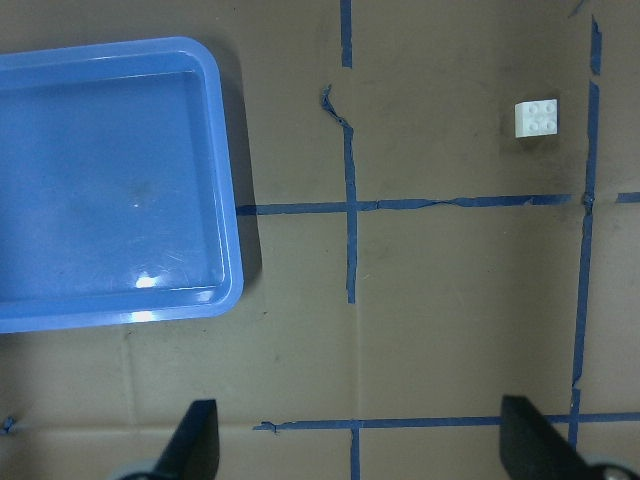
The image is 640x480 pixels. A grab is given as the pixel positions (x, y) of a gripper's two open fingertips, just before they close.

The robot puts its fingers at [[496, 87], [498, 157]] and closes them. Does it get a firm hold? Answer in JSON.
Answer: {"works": false, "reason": "misses"}

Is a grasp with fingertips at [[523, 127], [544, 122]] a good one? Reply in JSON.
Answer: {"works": false, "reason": "too_narrow"}

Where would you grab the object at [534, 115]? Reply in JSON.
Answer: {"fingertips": [[504, 120], [561, 117]]}

